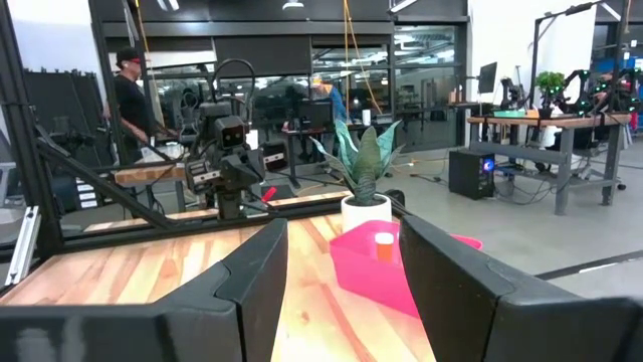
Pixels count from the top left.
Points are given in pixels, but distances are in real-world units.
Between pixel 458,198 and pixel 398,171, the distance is 5 ft.
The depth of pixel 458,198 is 12 ft.
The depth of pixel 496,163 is 12 ft.
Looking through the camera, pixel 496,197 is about 11 ft away.
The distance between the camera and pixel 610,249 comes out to 7 ft.
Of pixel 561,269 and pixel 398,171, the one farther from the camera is pixel 398,171.
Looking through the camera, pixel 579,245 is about 8 ft away.
